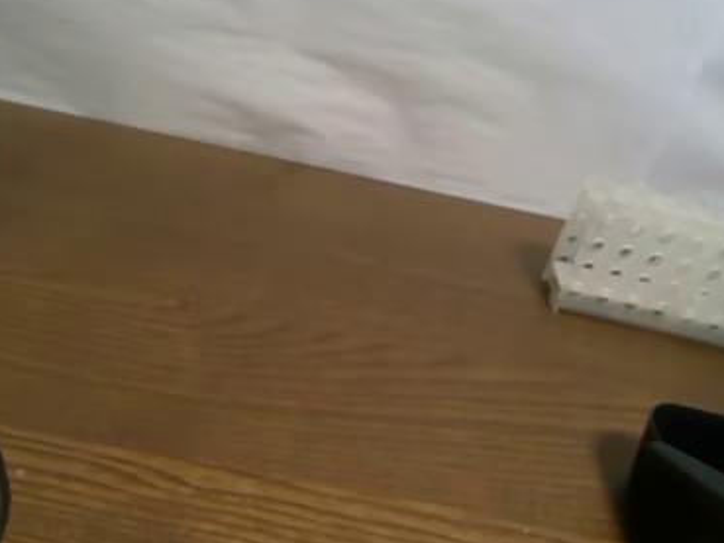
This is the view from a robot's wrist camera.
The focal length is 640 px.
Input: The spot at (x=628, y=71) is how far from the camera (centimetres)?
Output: 59 centimetres
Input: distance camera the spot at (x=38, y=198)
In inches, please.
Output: 18 inches
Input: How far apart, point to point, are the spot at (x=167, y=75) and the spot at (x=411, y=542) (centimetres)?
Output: 47 centimetres
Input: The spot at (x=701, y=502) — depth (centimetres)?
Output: 8 centimetres
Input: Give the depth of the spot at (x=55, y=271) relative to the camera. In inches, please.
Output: 16 inches
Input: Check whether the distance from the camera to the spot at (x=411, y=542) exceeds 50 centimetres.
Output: no
